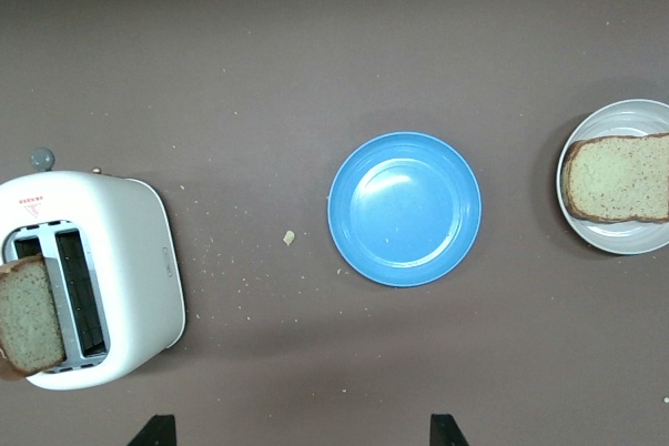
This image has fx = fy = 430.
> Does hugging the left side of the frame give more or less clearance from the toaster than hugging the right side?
less
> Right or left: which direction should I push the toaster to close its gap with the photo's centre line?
right
